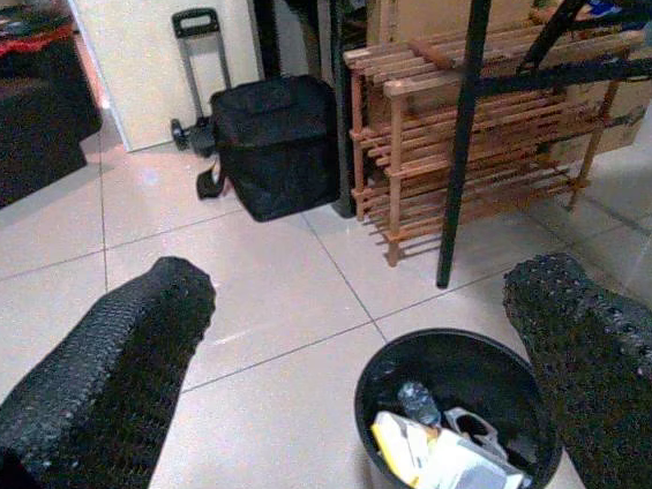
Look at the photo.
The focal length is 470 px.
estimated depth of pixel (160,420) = 79 millimeters.
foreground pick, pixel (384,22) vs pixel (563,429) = Pixel (563,429).
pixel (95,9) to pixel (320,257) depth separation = 223 millimeters.
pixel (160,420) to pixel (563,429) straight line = 72 millimeters.
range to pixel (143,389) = 71 millimeters.
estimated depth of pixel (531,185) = 1214 millimeters.
